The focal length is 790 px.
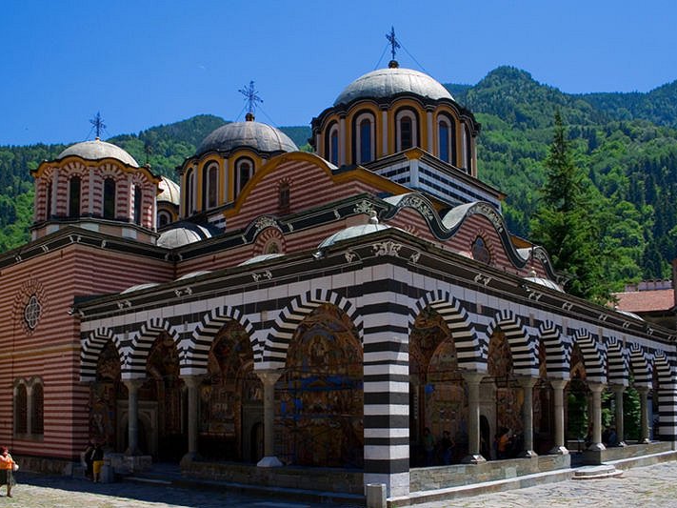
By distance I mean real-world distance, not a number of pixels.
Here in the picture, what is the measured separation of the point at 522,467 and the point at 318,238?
23.1 feet

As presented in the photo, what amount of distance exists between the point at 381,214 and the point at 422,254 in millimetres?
4123

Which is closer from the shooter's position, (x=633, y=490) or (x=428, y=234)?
(x=633, y=490)

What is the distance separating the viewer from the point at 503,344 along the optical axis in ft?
70.1

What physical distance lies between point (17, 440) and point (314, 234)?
1060 cm

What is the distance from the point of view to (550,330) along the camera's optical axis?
61.1ft

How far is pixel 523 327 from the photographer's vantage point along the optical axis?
17465 millimetres

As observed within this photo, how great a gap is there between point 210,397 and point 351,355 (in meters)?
5.36

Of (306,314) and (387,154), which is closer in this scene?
(306,314)

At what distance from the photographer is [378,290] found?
13.7 m

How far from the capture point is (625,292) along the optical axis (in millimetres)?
49370

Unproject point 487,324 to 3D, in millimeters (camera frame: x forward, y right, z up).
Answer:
(16193, 3048, -1445)

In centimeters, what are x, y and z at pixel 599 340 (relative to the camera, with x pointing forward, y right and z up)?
(2084, 688, -229)

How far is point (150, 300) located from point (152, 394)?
450cm

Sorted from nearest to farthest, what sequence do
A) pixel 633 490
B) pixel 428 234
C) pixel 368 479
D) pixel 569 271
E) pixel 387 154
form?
1. pixel 368 479
2. pixel 633 490
3. pixel 428 234
4. pixel 387 154
5. pixel 569 271

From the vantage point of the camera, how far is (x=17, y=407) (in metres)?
22.5

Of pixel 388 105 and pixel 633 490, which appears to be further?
pixel 388 105

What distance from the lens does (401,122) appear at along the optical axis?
24.0 meters

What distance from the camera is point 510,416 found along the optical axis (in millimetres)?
21282

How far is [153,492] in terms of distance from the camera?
53.1 feet

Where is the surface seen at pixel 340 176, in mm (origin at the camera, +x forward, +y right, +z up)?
(20048, 48, 1962)

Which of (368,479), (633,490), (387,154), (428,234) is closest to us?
(368,479)

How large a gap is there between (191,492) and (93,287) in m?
7.69
